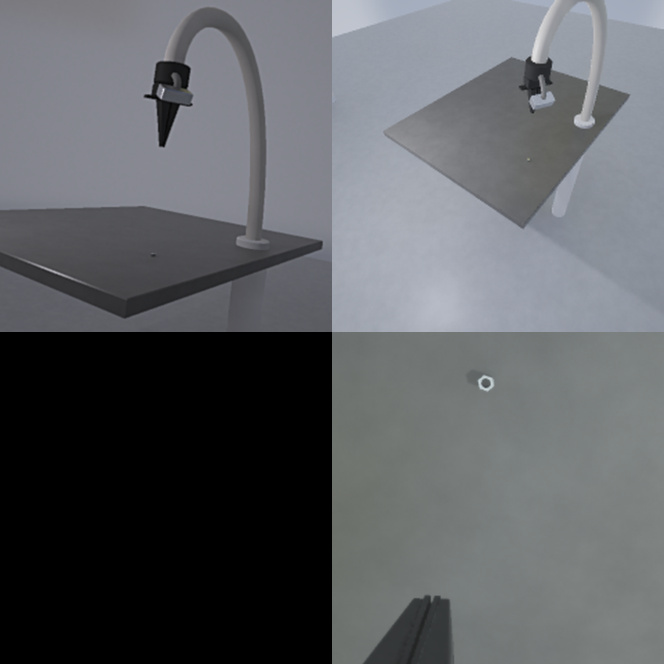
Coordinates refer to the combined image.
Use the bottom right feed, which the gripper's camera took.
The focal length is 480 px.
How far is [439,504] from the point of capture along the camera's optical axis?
374 mm

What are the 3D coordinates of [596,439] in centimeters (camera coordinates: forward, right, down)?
(33.9, 7.0, -4.1)

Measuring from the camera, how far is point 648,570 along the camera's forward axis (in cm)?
39.0

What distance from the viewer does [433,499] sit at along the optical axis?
1.221ft

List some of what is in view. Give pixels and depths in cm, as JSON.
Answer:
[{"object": "nut", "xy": [486, 387], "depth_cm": 32.3}]

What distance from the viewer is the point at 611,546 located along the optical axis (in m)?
0.381

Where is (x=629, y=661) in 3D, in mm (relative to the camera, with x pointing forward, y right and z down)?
(439, 120, 149)

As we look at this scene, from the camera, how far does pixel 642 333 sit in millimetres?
301

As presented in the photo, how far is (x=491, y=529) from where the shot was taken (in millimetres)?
381

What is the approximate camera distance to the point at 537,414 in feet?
1.094

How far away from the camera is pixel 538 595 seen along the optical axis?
0.409m
